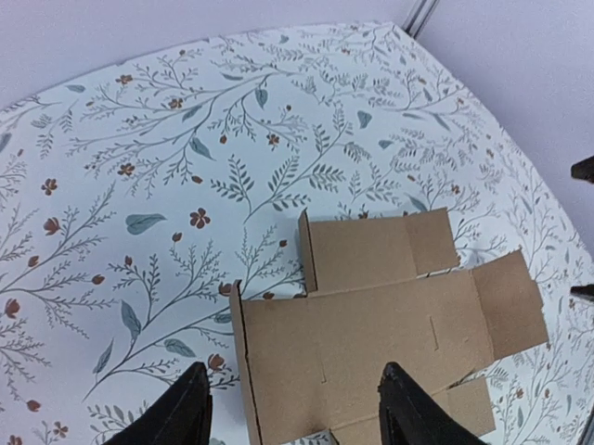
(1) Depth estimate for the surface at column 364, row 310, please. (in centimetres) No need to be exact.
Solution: 24
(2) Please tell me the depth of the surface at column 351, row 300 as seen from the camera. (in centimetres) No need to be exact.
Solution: 24
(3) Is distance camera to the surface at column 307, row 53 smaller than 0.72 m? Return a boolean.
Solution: True
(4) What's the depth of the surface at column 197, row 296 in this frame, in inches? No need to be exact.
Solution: 8
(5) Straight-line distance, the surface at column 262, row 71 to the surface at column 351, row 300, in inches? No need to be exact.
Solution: 11
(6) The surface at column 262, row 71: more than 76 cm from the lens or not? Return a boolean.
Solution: False
